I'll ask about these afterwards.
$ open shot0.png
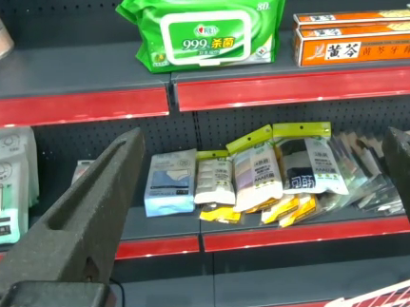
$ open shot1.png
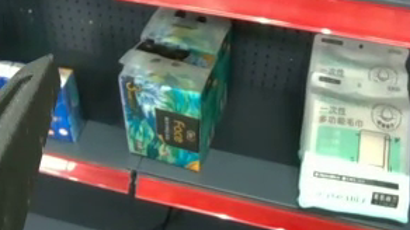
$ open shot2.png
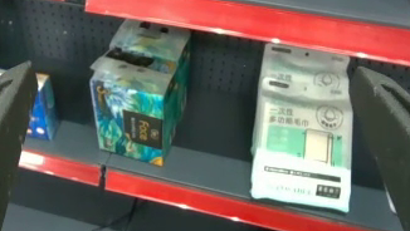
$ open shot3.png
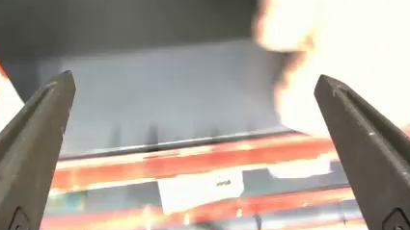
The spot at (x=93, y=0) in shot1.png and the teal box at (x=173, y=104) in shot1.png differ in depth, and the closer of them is the teal box at (x=173, y=104) in shot1.png.
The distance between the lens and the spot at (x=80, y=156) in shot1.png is seventy-nine centimetres.
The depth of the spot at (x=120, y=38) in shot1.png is ninety-three centimetres.
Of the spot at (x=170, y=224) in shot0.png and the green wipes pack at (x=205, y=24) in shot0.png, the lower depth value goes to the green wipes pack at (x=205, y=24) in shot0.png.
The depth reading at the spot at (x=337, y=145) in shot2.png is seventy-eight centimetres.
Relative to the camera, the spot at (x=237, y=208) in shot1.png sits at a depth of seventy-six centimetres.
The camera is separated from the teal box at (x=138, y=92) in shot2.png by sixty-six centimetres.
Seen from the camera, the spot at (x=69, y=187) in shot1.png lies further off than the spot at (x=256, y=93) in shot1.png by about twenty-two centimetres.
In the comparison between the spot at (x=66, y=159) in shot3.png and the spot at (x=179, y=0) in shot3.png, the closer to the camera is the spot at (x=66, y=159) in shot3.png.
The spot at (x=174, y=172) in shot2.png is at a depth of seventy-eight centimetres.
